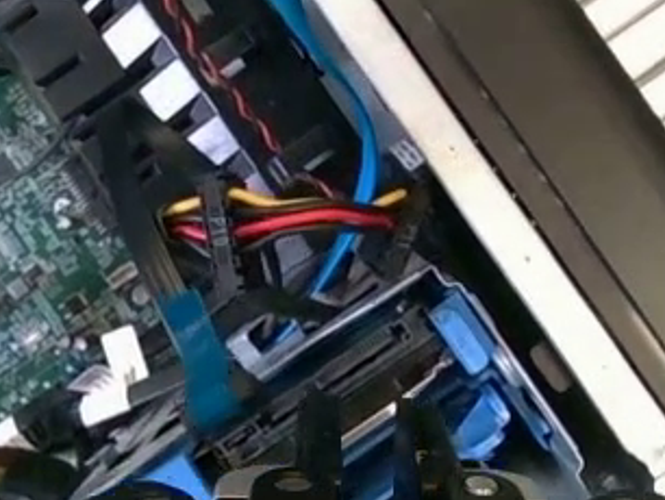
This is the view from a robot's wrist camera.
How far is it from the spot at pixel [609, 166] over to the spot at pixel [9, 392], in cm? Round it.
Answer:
~26cm
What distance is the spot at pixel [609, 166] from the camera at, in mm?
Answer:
Roughly 183mm from the viewpoint.
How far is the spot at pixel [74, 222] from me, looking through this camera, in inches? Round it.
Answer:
Roughly 13in.
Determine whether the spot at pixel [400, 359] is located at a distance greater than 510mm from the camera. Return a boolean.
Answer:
false
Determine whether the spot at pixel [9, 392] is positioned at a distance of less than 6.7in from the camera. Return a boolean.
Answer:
false
